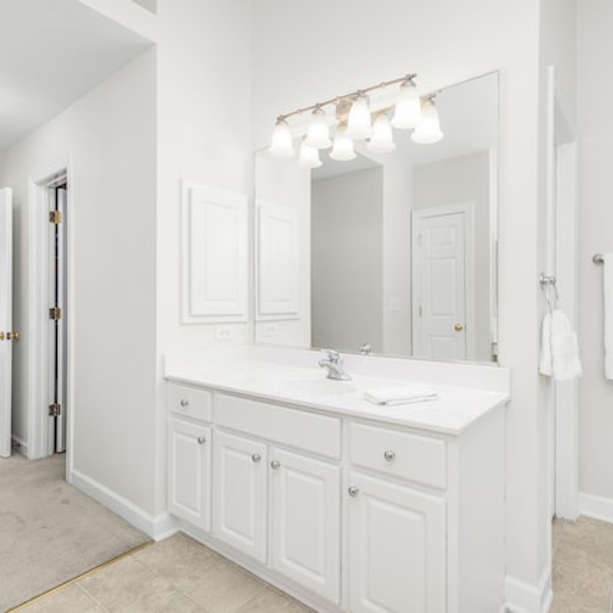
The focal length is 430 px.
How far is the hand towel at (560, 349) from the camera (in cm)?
166.5
